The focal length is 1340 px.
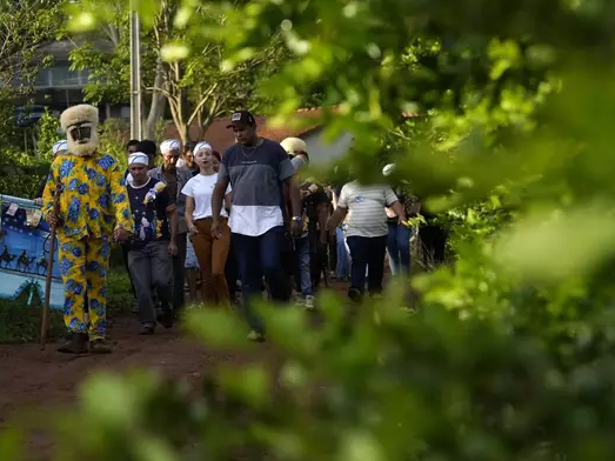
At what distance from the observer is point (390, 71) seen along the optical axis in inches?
90.0

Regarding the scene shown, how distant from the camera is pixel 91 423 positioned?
1.27 metres

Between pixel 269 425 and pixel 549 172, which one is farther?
pixel 269 425

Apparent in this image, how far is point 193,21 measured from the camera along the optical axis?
2404mm

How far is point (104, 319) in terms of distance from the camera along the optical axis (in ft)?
33.9

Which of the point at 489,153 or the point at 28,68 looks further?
the point at 28,68

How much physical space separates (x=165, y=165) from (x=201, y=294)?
1.34 m

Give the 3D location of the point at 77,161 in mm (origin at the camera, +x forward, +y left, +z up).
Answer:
(9825, 1679, 501)

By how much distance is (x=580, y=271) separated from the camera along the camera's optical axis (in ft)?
3.22

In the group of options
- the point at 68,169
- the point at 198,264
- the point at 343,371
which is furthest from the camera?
the point at 198,264

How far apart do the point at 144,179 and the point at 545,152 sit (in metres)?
11.1

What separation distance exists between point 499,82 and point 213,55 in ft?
80.6

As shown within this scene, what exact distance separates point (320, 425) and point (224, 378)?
119 millimetres

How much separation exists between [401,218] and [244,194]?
7.38 ft

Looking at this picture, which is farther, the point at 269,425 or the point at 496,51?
the point at 496,51

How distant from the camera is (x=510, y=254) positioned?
1.01 metres

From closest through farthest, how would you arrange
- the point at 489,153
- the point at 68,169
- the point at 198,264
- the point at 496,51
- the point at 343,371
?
the point at 489,153, the point at 343,371, the point at 496,51, the point at 68,169, the point at 198,264

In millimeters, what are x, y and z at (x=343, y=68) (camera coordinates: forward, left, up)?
(2163, -59, 260)

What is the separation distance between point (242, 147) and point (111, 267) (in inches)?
314

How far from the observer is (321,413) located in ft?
4.87

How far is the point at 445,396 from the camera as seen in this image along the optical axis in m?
1.37

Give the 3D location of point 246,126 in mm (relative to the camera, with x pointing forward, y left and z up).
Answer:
(10001, 454, 773)

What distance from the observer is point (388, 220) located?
13200 millimetres
